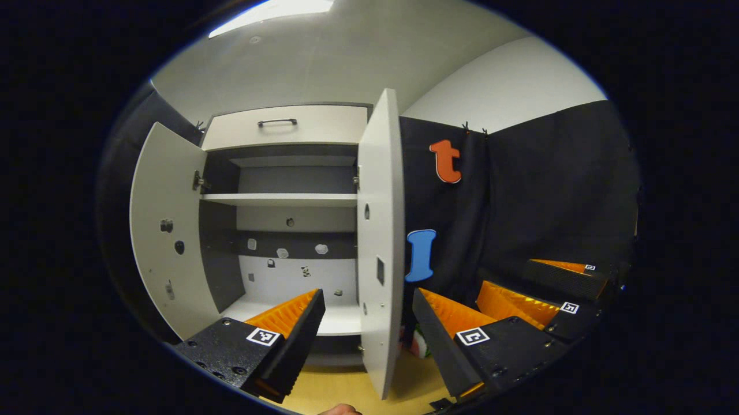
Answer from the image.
Relative to point 320,295, point 253,276 is further back by 48.0 cm.
From the camera's viewpoint, the closer of point 348,152 and point 258,271 is point 348,152.
The distance from the camera to point 372,183 comes out to 29.6 cm.
Along the camera's viewing axis, point 276,313 is 9.3 cm out.
The real-world distance between point 320,295 and point 348,152 is approximately 42.8 cm.
From the lens, point 293,143 is about 40.5 cm away.
